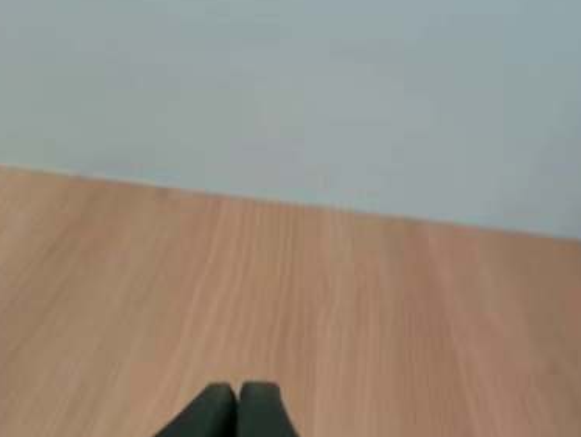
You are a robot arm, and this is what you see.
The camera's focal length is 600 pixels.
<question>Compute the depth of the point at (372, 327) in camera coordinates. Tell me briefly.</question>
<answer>Somewhere near 37.3cm.</answer>
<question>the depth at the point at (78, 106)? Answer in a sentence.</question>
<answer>I'd estimate 47.3cm.</answer>
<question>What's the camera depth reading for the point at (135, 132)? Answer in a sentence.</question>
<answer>Its depth is about 48.2cm.</answer>
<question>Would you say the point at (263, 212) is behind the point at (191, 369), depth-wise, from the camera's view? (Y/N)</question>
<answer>Y.</answer>
